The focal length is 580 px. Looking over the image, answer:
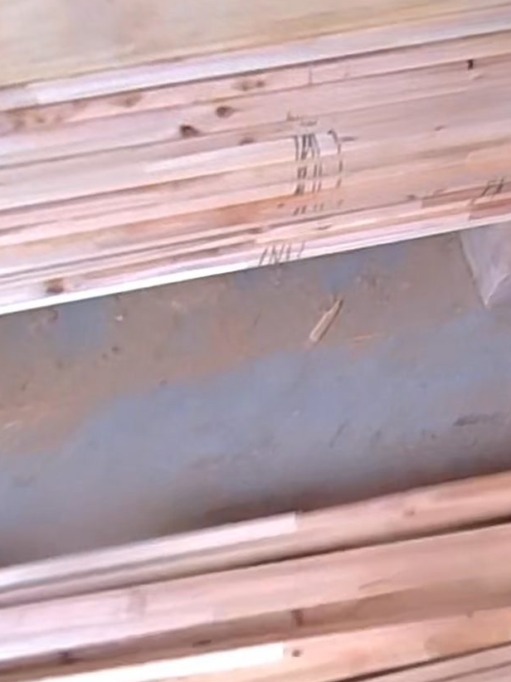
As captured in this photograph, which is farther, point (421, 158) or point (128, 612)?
point (128, 612)

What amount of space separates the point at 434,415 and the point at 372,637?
26.6 cm

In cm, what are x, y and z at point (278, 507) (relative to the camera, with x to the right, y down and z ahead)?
(3.2, 19.7, 67.5)

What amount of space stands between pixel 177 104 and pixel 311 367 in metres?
0.39

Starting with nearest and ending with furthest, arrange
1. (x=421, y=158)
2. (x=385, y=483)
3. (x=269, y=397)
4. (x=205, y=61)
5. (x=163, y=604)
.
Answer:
(x=205, y=61), (x=421, y=158), (x=163, y=604), (x=385, y=483), (x=269, y=397)

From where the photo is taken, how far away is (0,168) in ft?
1.64

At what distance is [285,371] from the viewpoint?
750 millimetres

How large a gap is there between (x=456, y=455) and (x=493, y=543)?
12.3 cm

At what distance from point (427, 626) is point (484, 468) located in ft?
0.64

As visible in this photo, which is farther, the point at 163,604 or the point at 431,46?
the point at 163,604

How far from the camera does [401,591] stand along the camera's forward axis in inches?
23.35

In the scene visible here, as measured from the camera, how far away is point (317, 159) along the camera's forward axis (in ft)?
1.74

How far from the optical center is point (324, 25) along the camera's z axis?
40.6cm

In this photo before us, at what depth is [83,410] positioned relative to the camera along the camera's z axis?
0.78 m

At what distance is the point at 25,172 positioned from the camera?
0.51 m

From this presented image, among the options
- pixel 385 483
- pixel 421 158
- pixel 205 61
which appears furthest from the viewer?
pixel 385 483

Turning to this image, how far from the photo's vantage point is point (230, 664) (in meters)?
0.58

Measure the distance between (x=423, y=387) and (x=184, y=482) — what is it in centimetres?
31.8

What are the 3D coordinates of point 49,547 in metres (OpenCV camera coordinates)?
(-0.227, 0.238, 0.696)

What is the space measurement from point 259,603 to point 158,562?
11.6 centimetres

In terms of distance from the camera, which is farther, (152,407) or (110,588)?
(152,407)

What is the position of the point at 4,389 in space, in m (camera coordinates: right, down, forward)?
(-0.313, 0.066, 0.804)

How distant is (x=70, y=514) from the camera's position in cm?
71.4
